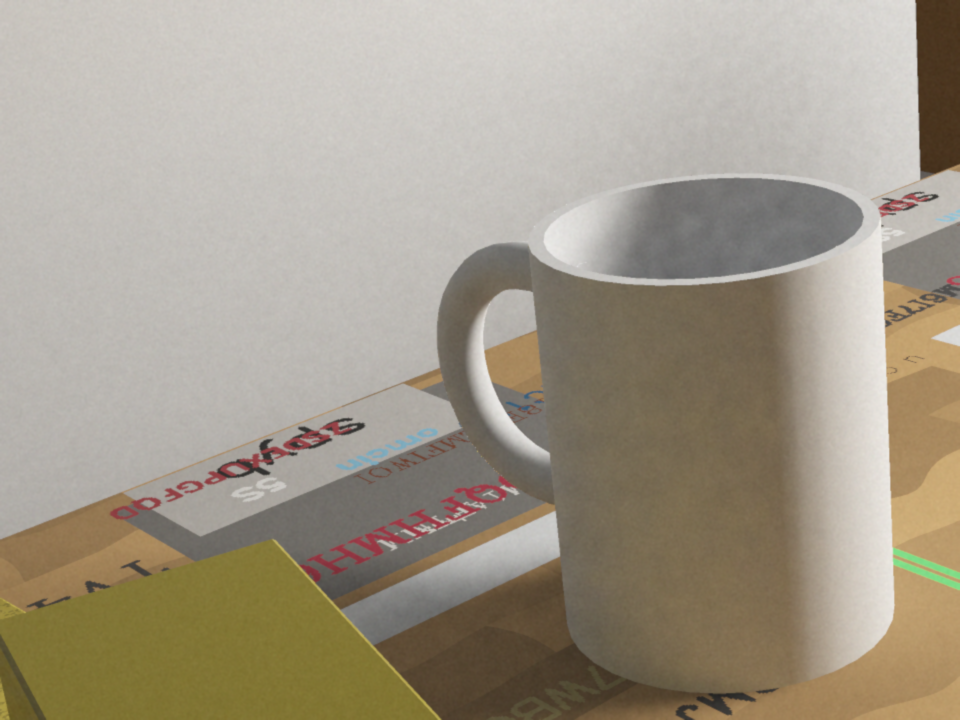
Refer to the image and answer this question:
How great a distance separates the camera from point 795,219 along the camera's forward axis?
39.4 cm

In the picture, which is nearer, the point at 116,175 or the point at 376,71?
the point at 116,175

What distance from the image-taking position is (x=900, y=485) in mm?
445

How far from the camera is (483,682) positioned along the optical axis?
38.5 centimetres

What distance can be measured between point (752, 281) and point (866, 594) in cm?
7.2

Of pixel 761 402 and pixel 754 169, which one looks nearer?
pixel 761 402

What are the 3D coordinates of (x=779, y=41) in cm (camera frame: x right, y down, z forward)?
(13.1, -13.9, 86.9)

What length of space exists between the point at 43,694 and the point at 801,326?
152mm

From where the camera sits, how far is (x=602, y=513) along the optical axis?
369 mm

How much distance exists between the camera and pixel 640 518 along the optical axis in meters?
0.364

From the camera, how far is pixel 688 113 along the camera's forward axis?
0.844 meters

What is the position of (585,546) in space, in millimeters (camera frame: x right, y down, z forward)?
(20, 35, 377)

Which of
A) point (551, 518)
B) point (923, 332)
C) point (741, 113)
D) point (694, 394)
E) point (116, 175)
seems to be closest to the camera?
point (694, 394)

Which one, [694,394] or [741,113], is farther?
[741,113]

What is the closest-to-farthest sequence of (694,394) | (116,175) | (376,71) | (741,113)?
(694,394) → (116,175) → (376,71) → (741,113)

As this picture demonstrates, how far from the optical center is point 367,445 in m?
0.498

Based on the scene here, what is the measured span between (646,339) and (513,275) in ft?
0.191

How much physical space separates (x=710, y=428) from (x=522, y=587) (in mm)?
83

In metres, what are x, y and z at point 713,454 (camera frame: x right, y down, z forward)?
(0.042, 0.017, 0.354)

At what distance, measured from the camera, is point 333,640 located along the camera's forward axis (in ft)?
0.869

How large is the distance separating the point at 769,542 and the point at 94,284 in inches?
14.86

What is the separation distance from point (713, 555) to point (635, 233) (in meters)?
0.074

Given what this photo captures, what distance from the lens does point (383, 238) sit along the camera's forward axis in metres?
0.757
